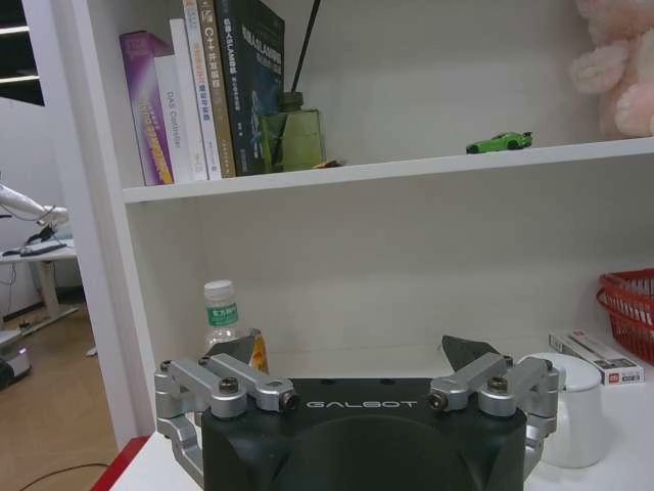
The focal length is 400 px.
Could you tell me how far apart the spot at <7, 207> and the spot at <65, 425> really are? about 1452 mm
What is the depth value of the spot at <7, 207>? about 2536 mm
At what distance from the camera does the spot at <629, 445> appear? about 463 mm
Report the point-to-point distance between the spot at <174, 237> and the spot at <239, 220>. about 139 mm
